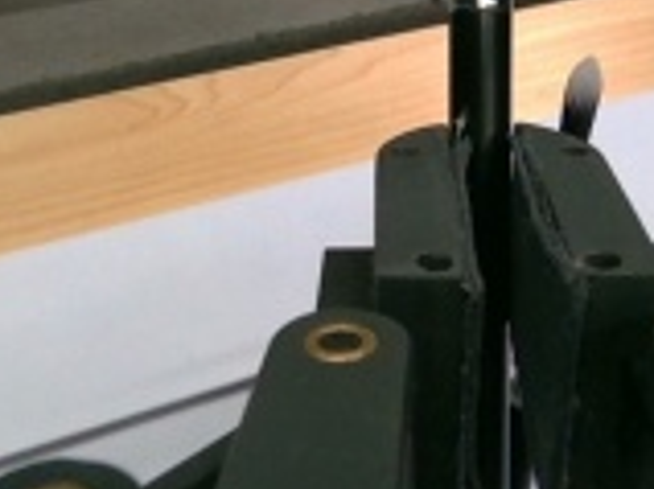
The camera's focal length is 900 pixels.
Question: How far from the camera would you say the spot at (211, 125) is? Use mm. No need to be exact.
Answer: 356

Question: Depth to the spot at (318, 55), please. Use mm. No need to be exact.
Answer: 388

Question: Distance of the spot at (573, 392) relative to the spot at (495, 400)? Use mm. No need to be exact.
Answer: 15

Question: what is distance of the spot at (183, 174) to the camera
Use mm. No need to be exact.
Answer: 335

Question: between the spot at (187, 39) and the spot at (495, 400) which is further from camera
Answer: spot at (187, 39)

